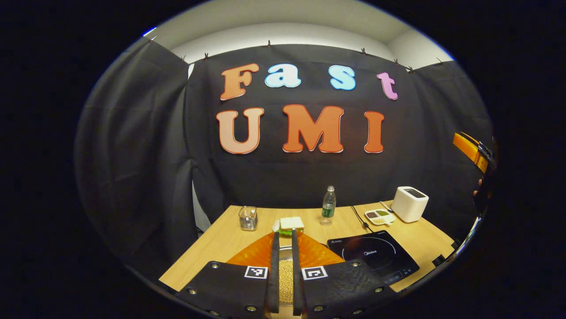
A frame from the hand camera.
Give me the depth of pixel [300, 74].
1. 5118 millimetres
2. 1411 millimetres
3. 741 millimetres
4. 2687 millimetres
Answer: 3. 741 millimetres
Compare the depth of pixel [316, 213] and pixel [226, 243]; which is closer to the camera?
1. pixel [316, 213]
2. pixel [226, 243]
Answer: 2. pixel [226, 243]
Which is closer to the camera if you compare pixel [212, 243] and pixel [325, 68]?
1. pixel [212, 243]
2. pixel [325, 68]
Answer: 1. pixel [212, 243]
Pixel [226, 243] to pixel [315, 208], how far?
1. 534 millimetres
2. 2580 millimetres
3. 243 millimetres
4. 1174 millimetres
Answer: 1. 534 millimetres
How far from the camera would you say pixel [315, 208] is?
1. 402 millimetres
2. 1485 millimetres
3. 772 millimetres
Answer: 3. 772 millimetres
